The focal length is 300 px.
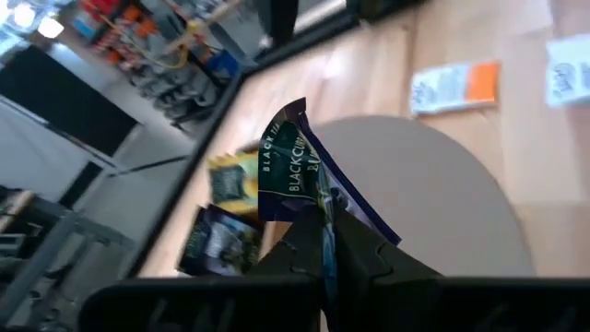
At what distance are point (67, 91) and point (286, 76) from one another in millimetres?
4415

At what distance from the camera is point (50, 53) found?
3720 millimetres

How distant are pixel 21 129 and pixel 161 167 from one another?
1.824 metres

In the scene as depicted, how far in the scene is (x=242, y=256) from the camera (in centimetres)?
28.3

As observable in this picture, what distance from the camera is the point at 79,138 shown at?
3821 millimetres

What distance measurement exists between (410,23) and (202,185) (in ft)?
1.339

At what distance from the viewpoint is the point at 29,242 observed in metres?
2.217

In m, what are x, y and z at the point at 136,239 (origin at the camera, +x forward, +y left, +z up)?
(2.489, 1.346, -0.591)

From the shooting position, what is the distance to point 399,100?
0.341 m

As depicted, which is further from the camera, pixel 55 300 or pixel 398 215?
pixel 55 300

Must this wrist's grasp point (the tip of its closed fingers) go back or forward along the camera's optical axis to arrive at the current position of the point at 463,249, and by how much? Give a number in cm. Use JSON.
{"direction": "forward", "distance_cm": 9.8}

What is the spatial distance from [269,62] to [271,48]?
0.049m

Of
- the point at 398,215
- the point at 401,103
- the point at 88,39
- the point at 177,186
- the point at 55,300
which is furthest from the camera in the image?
the point at 88,39

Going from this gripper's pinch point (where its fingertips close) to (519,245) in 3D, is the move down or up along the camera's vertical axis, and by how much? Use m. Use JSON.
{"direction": "down", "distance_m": 0.030}

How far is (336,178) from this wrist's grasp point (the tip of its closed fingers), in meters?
0.017

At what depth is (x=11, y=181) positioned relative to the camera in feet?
10.961

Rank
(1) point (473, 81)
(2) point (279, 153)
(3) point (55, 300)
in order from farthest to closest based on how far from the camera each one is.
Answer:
1. (3) point (55, 300)
2. (1) point (473, 81)
3. (2) point (279, 153)

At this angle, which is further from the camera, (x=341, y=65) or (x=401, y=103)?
(x=341, y=65)

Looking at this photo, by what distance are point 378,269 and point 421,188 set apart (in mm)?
213

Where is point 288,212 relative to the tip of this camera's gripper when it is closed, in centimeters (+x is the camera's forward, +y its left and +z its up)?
(0.3, 1.4, 0.3)

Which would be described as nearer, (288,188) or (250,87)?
(288,188)

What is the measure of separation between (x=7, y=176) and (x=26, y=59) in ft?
4.592

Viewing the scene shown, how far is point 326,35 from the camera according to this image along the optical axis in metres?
0.542

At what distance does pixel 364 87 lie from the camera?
396mm

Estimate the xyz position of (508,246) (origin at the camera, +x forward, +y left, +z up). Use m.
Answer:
(0.193, -0.138, -0.051)

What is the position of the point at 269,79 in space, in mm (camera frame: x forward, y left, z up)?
(604, 56, 180)

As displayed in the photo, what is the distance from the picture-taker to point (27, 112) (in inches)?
136.35
